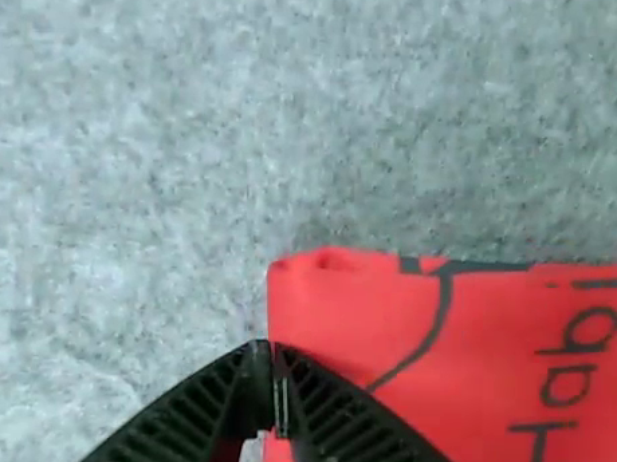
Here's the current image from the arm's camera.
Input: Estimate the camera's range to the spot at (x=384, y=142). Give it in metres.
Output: 0.141 m
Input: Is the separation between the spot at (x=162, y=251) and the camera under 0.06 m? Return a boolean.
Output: false
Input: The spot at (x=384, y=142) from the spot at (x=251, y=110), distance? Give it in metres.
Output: 0.031 m
